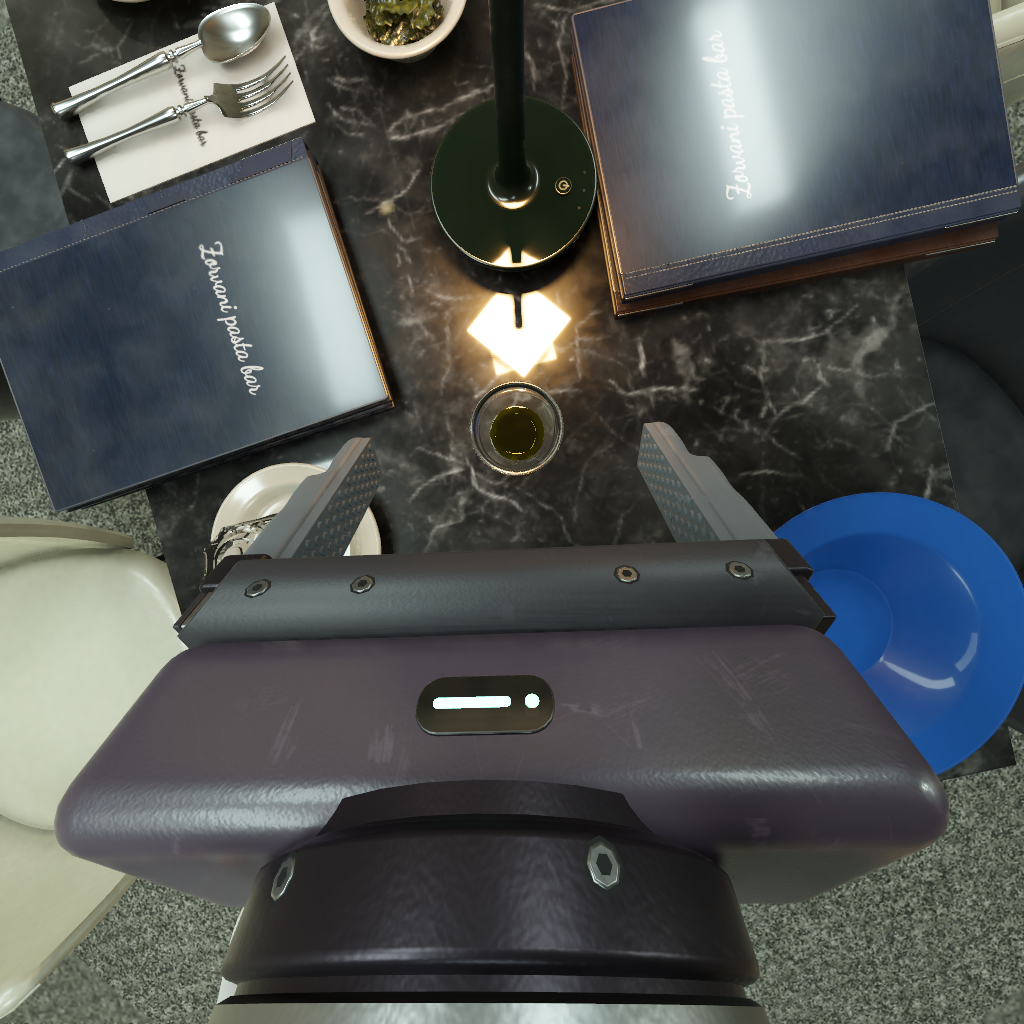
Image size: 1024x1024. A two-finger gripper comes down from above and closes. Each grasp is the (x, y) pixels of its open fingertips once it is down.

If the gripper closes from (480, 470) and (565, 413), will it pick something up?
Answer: Yes

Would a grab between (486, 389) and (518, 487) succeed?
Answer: Yes

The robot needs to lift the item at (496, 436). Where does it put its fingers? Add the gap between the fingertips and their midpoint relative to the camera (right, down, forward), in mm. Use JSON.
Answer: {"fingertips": [[466, 441], [567, 428]], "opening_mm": 90, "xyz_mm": [4, -68, 337]}

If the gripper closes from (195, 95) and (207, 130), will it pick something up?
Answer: Yes

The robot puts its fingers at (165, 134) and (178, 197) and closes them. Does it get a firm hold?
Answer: No

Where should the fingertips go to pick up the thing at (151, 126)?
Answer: [[177, 94], [204, 143]]

